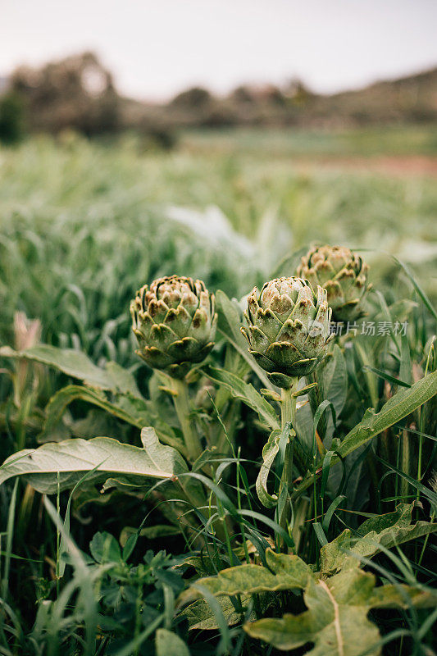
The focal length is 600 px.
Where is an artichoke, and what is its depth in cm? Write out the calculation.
Pixel: (288, 328)
Opposite edges: (286, 387), (289, 278)
Span in the image = sqrt((289 - 286)**2 + (387 - 278)**2) = 109 px
Actual span ~ 10.3 cm
Depth = focal length * actual span / span in the image = 600 * 10.3 / 109 = 56.7 cm
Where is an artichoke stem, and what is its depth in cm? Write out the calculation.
Pixel: (288, 458)
Opposite edges: (284, 527), (294, 378)
Span in the image = sqrt((294 - 284)**2 + (527 - 378)**2) = 149 px
Actual span ~ 15.1 cm
Depth = focal length * actual span / span in the image = 600 * 15.1 / 149 = 60.8 cm
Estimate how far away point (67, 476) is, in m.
0.65
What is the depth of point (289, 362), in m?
0.56
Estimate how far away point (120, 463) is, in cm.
63.3
